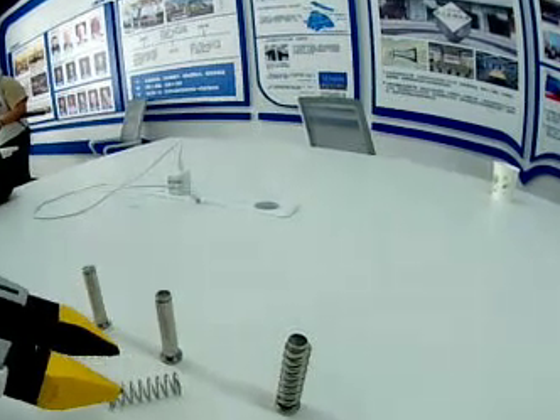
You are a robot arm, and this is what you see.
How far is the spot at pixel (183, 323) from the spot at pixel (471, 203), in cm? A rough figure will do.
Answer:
65 cm.
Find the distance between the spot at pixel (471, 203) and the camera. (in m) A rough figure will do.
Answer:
0.69 m.
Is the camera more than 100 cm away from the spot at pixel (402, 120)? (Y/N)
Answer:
Y.
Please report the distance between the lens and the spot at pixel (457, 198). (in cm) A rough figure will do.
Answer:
71 cm.
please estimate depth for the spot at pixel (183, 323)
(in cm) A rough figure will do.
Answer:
28 cm.
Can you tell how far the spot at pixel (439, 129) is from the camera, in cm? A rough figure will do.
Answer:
195 cm.
